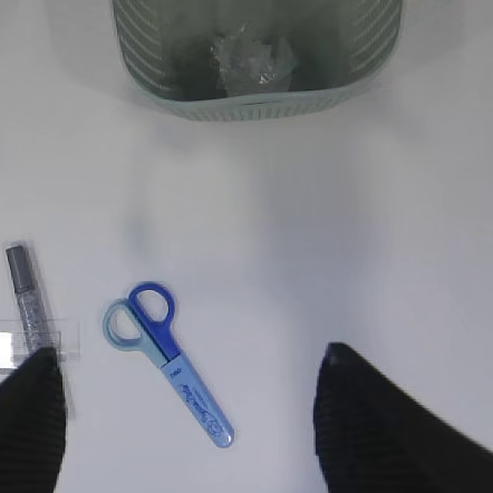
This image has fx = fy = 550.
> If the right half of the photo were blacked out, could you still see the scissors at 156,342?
yes
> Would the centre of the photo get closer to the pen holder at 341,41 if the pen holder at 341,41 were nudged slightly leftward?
yes
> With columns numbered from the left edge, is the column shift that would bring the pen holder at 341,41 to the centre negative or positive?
negative
